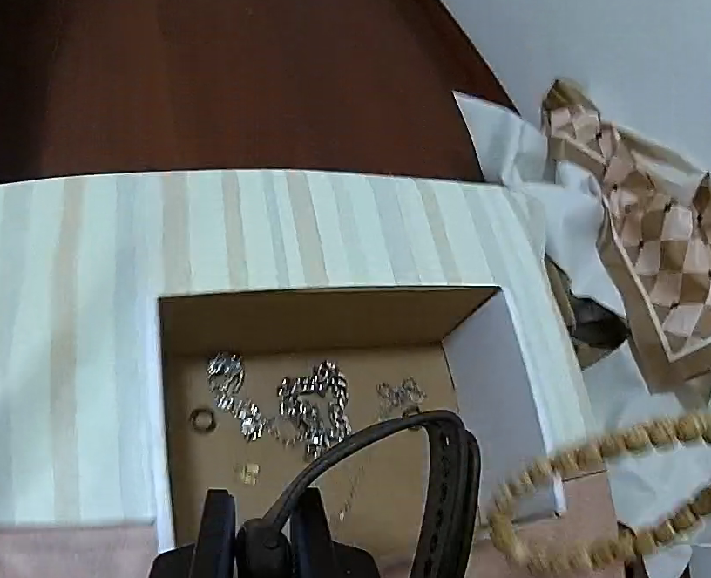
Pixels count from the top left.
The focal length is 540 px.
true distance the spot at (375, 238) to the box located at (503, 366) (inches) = 5.0
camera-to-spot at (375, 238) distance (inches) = 14.1
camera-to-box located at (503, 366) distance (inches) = 10.9
